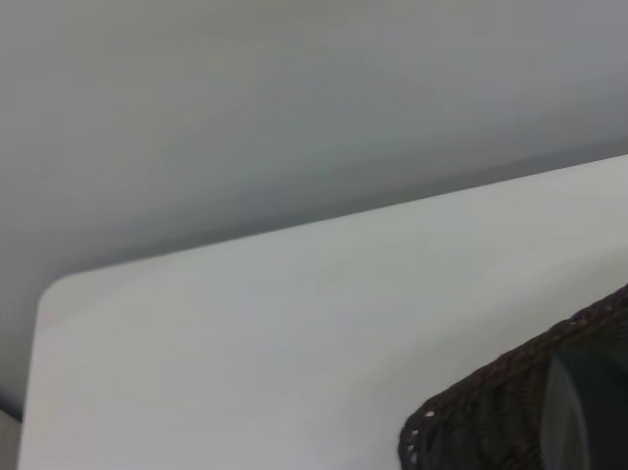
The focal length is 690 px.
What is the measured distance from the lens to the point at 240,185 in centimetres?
66.6

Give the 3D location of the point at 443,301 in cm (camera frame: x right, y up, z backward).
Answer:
(11.1, -5.7, -58.6)

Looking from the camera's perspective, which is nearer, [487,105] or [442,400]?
[442,400]

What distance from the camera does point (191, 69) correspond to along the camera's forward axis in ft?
1.84

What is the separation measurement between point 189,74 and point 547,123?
336 millimetres

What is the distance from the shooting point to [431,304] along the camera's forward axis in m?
0.59

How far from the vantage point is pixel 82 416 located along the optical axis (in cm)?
58.8

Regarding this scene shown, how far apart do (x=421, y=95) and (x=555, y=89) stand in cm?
12.5

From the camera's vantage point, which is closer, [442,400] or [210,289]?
[442,400]

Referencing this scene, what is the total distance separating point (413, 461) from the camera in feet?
1.41

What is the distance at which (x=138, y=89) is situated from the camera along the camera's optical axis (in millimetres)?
572

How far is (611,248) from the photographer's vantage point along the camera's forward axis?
58.4 centimetres

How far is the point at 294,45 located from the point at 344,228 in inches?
7.13

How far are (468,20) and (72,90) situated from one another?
323 mm

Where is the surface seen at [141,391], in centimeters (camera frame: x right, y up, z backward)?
(-14.6, -13.3, -59.1)

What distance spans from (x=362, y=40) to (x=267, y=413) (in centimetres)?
31.1

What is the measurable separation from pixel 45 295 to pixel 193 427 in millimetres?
222

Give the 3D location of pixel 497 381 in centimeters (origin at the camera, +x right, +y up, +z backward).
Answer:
(12.0, -9.6, -44.9)

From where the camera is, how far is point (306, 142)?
63.7 centimetres

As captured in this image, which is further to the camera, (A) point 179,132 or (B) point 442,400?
(A) point 179,132

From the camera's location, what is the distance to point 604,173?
24.98 inches
